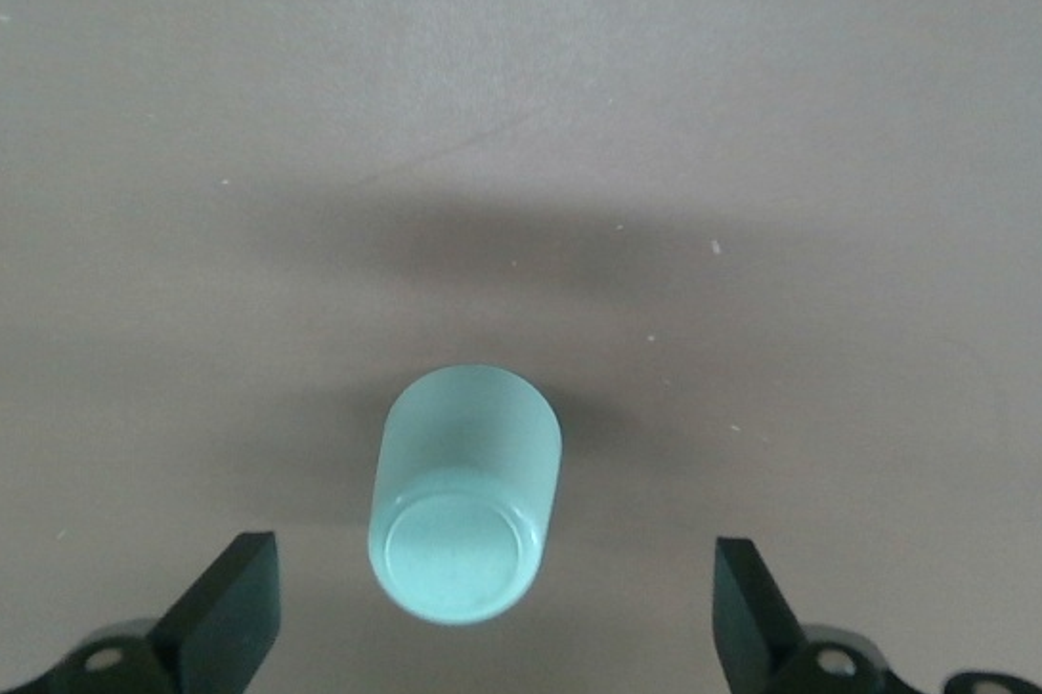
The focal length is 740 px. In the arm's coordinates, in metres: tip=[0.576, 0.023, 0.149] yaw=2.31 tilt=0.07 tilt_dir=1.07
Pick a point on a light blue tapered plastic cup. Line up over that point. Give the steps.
Light blue tapered plastic cup: pixel (469, 455)
Where the gripper would land: (516, 364)
Error right in the picture ≈ -0.014 m
Error up in the picture ≈ -0.011 m
Picture right, in the arm's axes = (cos(yaw), sin(yaw)) = (cos(2.31), sin(2.31)) = (-0.674, 0.739)
Picture up, in the arm's axes = (-sin(yaw), cos(yaw)) = (-0.739, -0.674)
Move = error right * picture right + error up * picture up = -0.014 * (-0.674, 0.739) + (-0.011) * (-0.739, -0.674) = (0.018, -0.003) m
Goal = tip + move = (0.576, 0.023) + (0.018, -0.003) = (0.594, 0.020) m
Length of the move = sqrt(0.018^2 + (-0.003)^2) = 0.018 m
Lined up before moving (within 0.02 m)? 0.018 < 0.02, so yes
